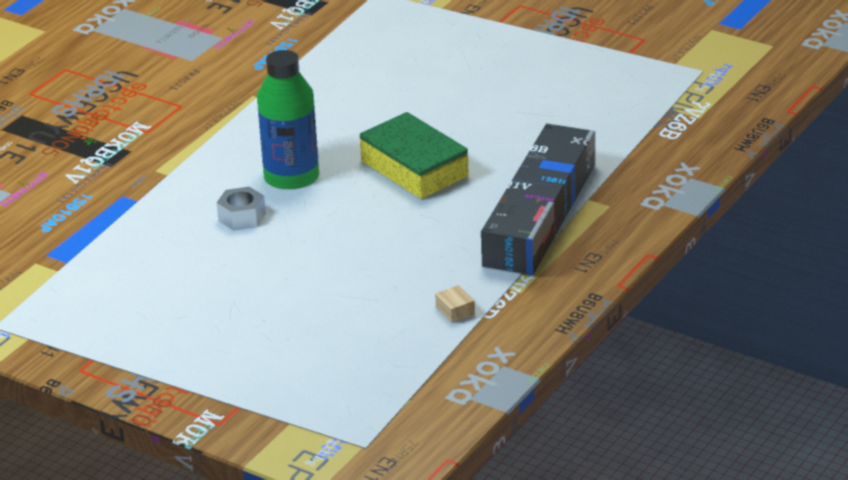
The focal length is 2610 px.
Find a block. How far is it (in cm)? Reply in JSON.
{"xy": [455, 303], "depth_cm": 225.0}
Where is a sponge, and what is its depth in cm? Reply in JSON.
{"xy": [414, 155], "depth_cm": 241.8}
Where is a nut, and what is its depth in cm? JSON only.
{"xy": [241, 208], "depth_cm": 237.6}
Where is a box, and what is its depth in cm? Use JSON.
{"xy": [538, 199], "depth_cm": 233.5}
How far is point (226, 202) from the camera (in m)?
2.38
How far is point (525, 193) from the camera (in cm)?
234.4
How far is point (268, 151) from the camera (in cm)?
242.1
